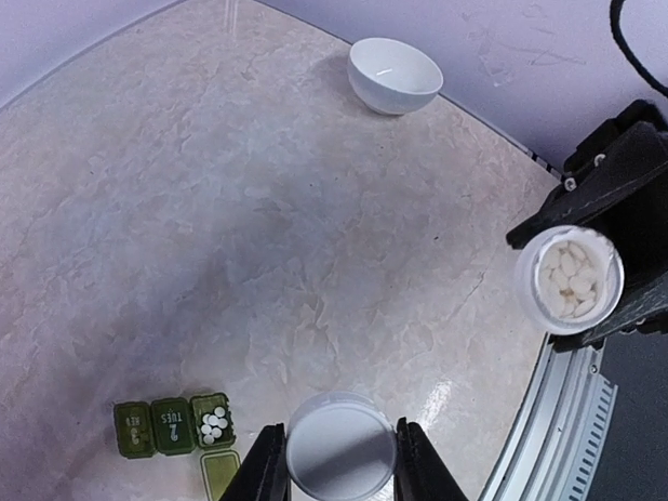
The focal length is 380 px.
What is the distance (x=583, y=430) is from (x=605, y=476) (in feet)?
0.229

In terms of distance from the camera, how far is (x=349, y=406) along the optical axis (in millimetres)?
86

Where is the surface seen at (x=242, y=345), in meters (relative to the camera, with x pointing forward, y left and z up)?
(0.297, 0.074, -0.077)

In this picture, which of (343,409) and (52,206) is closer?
(343,409)

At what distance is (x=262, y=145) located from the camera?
398mm

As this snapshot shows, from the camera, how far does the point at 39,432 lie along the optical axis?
220 mm

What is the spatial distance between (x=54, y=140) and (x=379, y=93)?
0.382 metres

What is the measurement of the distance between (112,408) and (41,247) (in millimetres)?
171

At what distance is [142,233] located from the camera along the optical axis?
32.3 cm

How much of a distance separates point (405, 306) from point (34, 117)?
492mm

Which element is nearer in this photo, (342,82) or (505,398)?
(505,398)

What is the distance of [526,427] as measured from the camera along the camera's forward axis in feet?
1.013

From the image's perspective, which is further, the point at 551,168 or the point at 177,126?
the point at 551,168

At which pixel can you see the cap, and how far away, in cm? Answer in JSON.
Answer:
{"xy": [341, 459], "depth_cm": 8.3}

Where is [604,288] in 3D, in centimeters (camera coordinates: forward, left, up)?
(8.3, -7.2, -1.0)

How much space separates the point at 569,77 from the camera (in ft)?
1.465

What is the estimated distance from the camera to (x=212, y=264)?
32.4 centimetres

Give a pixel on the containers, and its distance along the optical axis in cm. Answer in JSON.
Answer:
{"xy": [174, 426], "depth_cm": 23.4}

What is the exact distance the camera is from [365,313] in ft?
1.094
